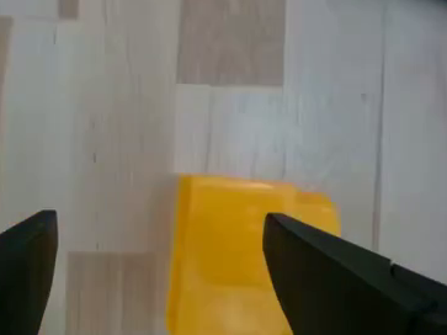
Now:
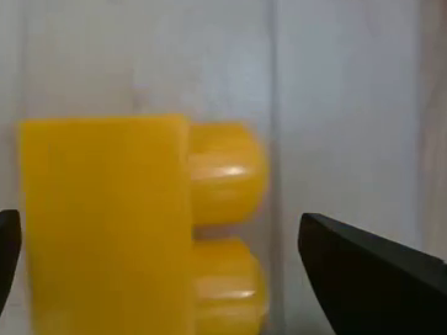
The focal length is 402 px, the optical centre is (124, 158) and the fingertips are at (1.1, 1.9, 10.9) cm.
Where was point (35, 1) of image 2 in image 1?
[219, 96]
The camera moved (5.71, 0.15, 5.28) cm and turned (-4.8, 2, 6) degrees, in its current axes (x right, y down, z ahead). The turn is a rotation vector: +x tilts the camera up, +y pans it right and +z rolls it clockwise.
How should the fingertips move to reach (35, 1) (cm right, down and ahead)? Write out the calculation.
Same point in image 1: (219, 96)
Lens distortion: small
Corrected for the turn = (219, 96) rotated by (4.8, -2, -6) degrees = (197, 53)
Parallax in x = 197 - 35 = 162 px
Pixels from centre = 197 - 124 = 73 px
Depth = (focal length * move right - pixels from centre * move ahead) / parallax = (402 * 5.71 - 73 * 5.28) / 162 = (2295.42 - 385.44) / 162 = 1909.98 / 162 = 11.8 cm
Right of the camera = (x - centre x) * depth / focal length = (35 - 124) * 11.8 / 402 = -2.6 cm
Down from the camera = (y - centre y) * depth / focal length = (1 - 158) * 11.8 / 402 = -4.6 cm
Offset = (right, down, depth) - fingertips = (-2.6, -4.6, 11.8) - (1.1, 1.9, 10.9) = (-3.7, -6.5, 0.9) cm
Is that point where the fingertips would close? no
